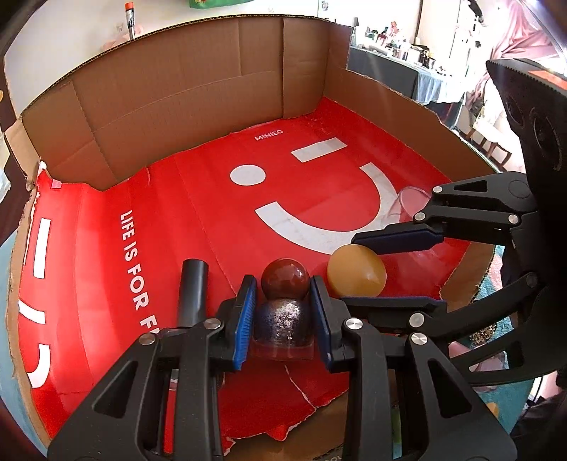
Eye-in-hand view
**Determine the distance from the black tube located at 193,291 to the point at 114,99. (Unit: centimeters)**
18.0 centimeters

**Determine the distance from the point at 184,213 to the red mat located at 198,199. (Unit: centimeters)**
1.8 centimeters

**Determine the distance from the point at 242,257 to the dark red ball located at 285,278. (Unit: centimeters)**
4.5 centimeters

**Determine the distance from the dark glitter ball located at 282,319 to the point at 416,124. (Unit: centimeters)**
20.8 centimeters

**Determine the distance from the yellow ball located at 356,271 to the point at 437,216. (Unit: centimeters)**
5.9 centimeters

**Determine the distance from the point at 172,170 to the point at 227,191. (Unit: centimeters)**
7.1 centimeters

